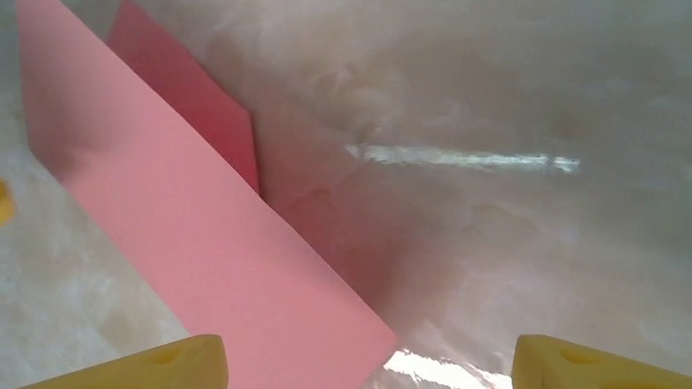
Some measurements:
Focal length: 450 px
is the pink paper at (154, 54) on the gripper's right side
(1) No (2) Yes
1
How should the TCP move vertically in its camera image, up or down, to point straight at the pink paper at (154, 54)?
(1) down (2) up
2
How far past the fingertips, in the pointing direction, is the pink paper at (154, 54)?
(1) 22 centimeters (2) 13 centimeters
2
